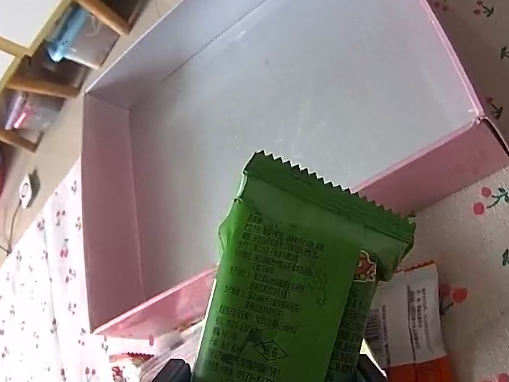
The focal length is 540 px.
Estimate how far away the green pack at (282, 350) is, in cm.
12.3
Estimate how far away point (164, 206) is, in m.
0.357
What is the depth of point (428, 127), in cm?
24.3
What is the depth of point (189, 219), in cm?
33.9
